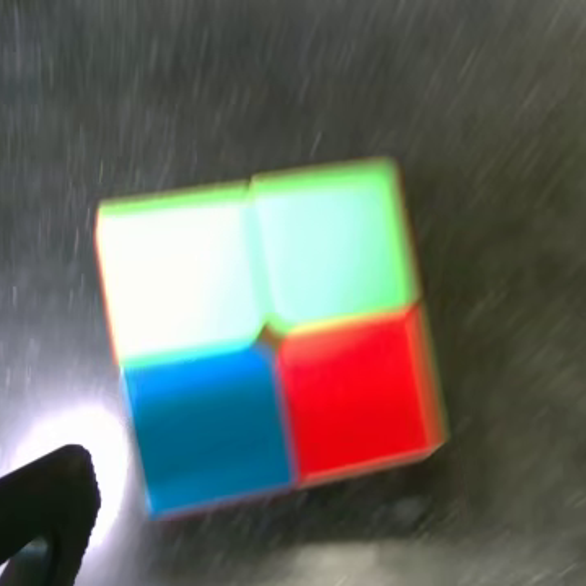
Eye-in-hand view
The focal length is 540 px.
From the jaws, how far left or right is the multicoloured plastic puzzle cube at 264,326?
14 millimeters left
